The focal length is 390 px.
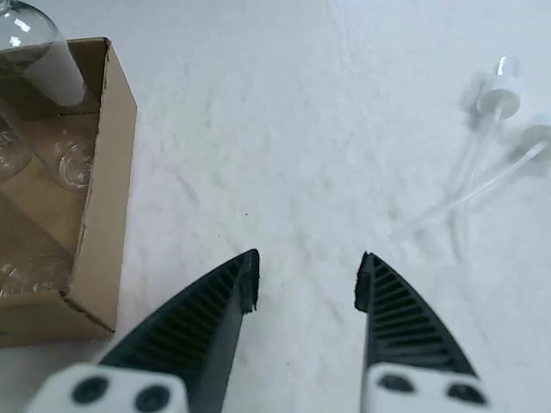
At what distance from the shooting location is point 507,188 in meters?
0.238

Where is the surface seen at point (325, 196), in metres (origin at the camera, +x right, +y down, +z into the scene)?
(0.025, -0.006, 0.237)

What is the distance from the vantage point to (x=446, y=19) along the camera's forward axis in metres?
0.335

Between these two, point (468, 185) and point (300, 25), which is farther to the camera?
point (300, 25)

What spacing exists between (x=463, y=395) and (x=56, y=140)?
283 millimetres

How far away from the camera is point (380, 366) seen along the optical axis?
0.263ft

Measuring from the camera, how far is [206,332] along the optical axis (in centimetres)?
9.7

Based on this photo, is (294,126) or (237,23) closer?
(294,126)

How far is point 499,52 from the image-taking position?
0.310 m

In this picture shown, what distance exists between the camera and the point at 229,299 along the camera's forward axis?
0.111 m

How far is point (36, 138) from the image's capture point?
0.270m

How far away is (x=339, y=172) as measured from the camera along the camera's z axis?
24.6 cm

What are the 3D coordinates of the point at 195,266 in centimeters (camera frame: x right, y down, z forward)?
(-4.9, 3.3, 21.4)

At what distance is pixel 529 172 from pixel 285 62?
19.0 cm

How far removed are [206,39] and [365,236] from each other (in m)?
0.221

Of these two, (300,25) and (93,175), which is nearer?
(93,175)

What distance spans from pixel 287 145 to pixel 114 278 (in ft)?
0.436

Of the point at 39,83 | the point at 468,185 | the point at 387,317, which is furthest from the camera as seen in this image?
the point at 468,185

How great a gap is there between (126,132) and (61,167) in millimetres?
51

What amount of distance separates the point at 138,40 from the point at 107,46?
110 mm

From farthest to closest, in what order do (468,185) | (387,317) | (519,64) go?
(519,64), (468,185), (387,317)

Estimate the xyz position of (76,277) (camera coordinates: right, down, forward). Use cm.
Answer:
(-8.2, 2.8, 15.4)

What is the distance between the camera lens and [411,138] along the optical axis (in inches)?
10.25
